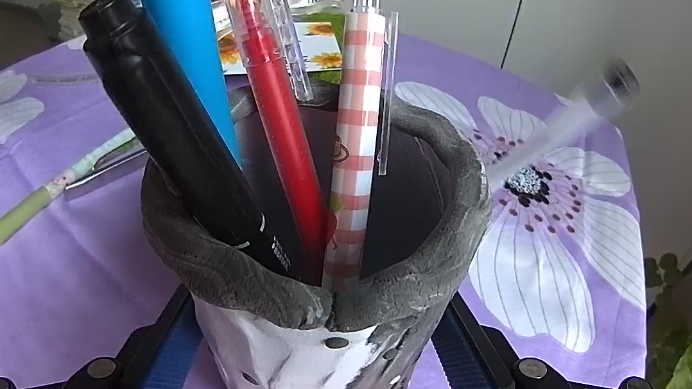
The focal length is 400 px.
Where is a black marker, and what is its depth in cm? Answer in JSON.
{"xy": [145, 81], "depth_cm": 5.7}
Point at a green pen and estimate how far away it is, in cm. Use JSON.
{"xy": [41, 196], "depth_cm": 18.2}
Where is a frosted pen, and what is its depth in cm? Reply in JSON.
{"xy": [366, 25], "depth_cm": 8.7}
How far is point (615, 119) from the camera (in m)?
0.514
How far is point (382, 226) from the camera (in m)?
0.104
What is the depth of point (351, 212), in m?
0.095
